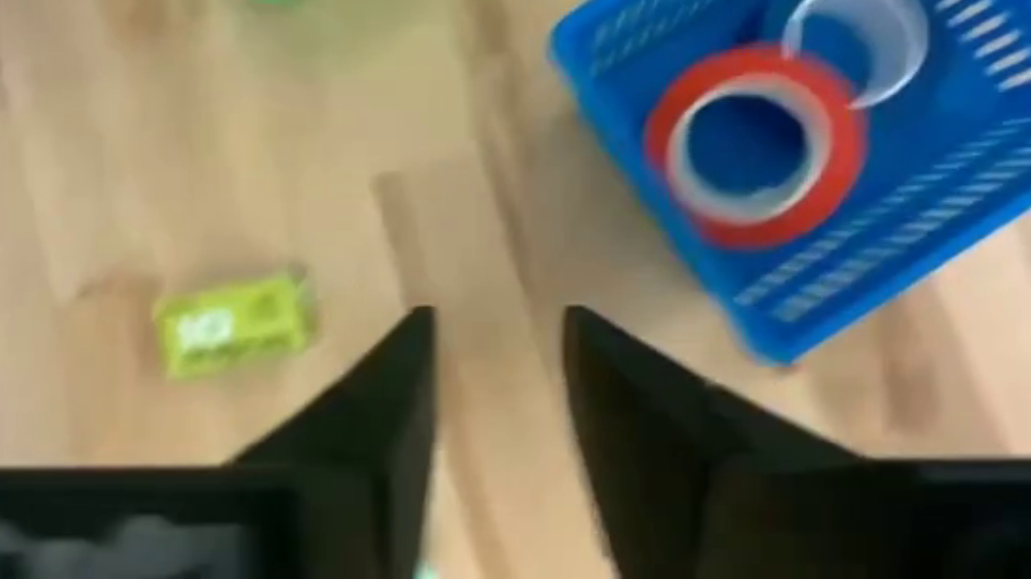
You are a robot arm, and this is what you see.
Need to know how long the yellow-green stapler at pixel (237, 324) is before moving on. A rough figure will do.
About 5 centimetres.

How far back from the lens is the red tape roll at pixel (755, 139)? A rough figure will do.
About 22 centimetres.

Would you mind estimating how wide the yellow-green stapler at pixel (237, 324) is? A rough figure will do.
About 3 centimetres.

